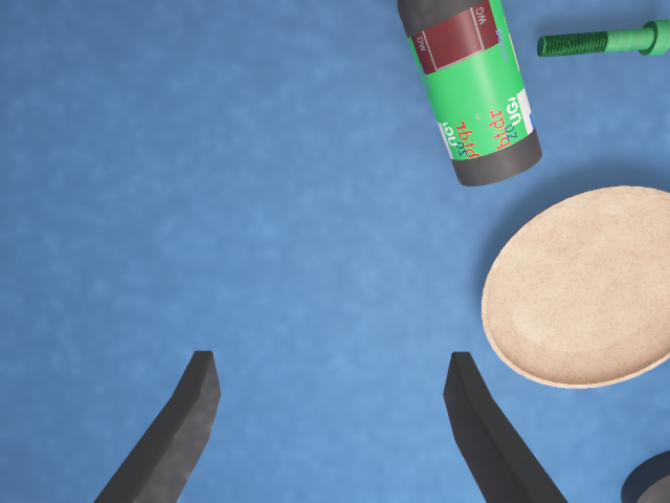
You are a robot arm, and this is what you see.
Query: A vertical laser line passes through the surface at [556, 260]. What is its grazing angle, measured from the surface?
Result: 90 deg.
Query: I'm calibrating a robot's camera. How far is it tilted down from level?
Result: 66 deg.
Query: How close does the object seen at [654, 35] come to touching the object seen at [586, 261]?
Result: 6.5 centimetres.
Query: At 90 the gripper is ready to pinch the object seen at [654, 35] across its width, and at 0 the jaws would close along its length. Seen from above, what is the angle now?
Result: 4 deg.
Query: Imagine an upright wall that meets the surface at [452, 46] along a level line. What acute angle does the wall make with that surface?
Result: 70 deg.
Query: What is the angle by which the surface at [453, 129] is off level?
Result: 54 deg.
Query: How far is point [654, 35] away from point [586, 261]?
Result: 12.5 centimetres.
